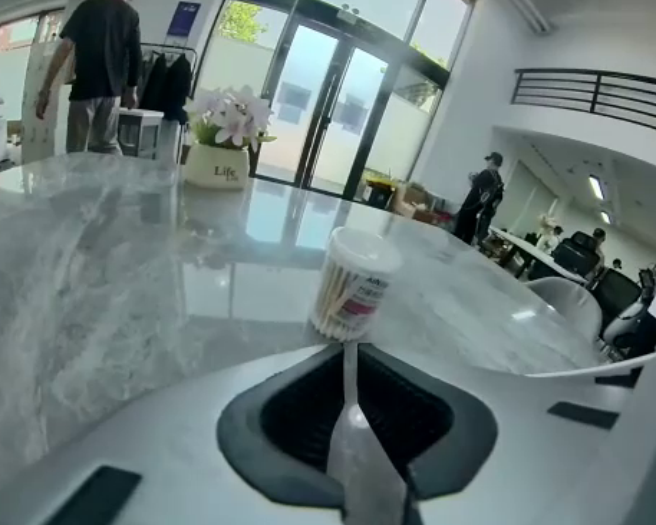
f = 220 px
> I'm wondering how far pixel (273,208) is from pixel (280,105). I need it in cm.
Approximately 287.9 cm.
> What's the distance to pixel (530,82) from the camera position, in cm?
The depth is 202.3 cm.
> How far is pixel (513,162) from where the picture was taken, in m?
Estimated at 3.251 m.
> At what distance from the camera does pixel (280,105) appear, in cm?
Estimated at 241.9 cm.
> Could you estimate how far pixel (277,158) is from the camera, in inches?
Pixel (277,158) sits about 110.6 in away.
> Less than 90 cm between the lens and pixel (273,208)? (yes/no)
Yes
